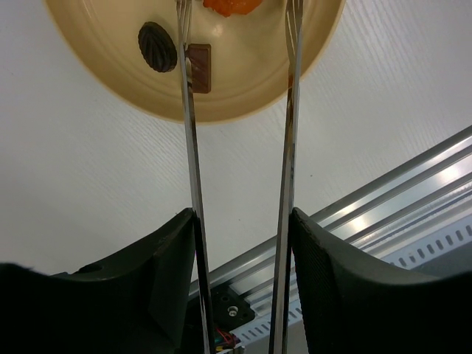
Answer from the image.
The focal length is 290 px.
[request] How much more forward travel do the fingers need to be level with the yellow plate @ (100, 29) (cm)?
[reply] 13.6cm
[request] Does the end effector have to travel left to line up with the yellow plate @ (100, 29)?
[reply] Yes
